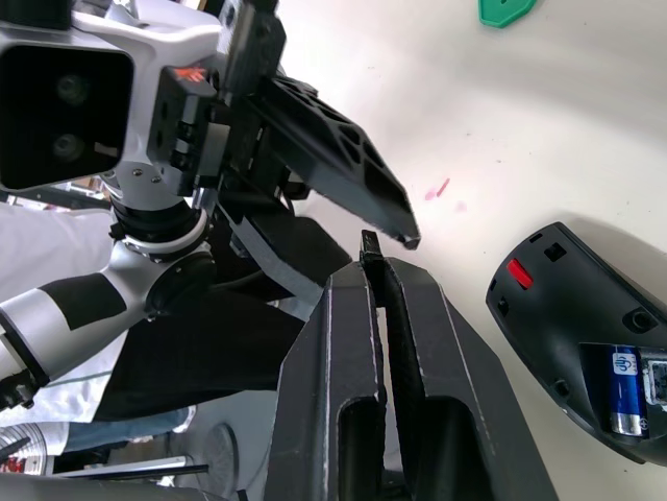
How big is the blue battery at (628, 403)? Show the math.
Physical size ≈ 3.4 cm
Endpoints: (627, 346), (629, 435)
Size in the image = √((629 - 627)² + (435 - 346)²) = 89 px
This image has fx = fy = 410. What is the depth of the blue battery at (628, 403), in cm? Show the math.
Depth = focal length · physical size / size in the image = 410 · 3.4 / 89 = 15.7 cm
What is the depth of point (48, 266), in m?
0.60
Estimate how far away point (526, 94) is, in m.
0.24
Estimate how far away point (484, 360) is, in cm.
6.5
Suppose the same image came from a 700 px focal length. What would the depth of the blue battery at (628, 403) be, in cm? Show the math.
Depth = focal length · physical size / size in the image = 700 · 3.4 / 89 = 26.7 cm
